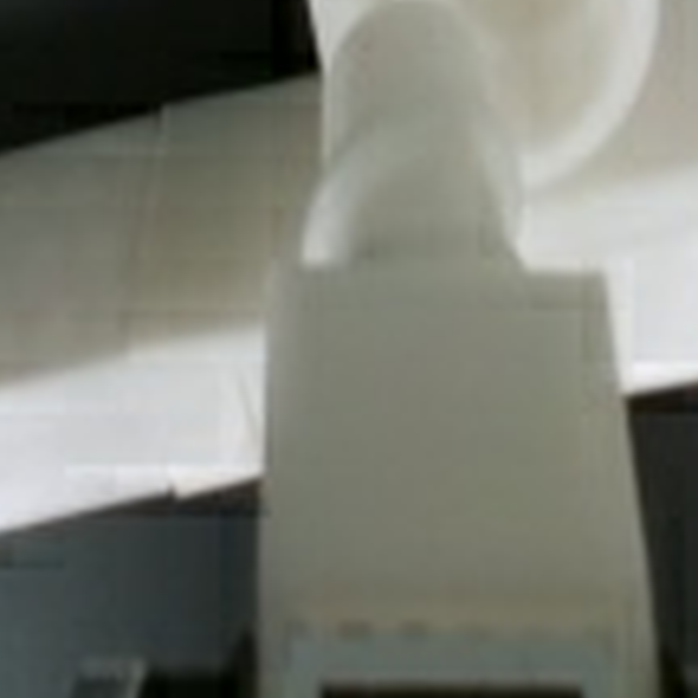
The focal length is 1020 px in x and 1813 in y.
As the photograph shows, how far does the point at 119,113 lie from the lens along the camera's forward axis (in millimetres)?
171

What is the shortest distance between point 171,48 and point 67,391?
34mm

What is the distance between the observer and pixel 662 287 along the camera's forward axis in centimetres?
14.4

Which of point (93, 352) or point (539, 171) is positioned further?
point (93, 352)

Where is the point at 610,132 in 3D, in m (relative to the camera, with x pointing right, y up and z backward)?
(0.034, 0.016, -0.130)

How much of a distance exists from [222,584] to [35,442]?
79mm

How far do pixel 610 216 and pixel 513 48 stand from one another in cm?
1.9

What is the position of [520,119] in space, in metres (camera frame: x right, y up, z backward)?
(0.023, 0.017, -0.134)

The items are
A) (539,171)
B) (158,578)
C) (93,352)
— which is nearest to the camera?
(539,171)

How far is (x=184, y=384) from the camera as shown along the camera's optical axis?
15.8cm

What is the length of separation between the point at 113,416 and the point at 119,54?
0.033 meters

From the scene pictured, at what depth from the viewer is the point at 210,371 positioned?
15.7 centimetres

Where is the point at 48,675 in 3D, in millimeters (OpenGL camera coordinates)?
(-73, -44, -257)

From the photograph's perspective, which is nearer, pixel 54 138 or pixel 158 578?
pixel 54 138

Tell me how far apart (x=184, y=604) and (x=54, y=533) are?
1.21 inches

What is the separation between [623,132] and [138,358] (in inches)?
2.91

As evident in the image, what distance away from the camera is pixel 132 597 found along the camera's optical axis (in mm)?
240

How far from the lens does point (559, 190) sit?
138 mm

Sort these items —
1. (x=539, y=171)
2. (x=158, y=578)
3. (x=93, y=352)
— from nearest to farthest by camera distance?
1. (x=539, y=171)
2. (x=93, y=352)
3. (x=158, y=578)

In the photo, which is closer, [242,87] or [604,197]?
[604,197]

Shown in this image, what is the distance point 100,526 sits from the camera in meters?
0.228

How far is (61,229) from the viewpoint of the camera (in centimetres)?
16.8

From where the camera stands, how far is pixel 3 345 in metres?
0.163
